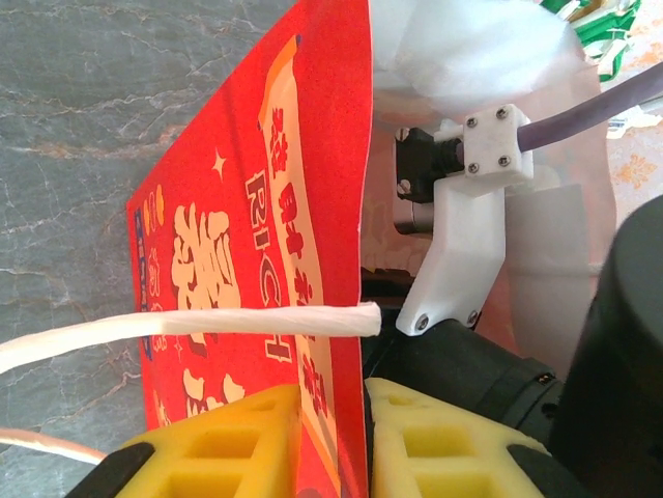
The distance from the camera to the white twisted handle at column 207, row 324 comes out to 0.085 meters.
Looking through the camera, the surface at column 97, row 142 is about 0.291 meters away.
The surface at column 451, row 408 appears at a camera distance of 0.075 meters.
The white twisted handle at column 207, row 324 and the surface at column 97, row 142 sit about 0.265 meters from each other.
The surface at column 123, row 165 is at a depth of 0.299 meters.
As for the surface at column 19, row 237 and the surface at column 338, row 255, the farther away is the surface at column 19, row 237.
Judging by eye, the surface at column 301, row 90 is 0.094 meters from the camera.
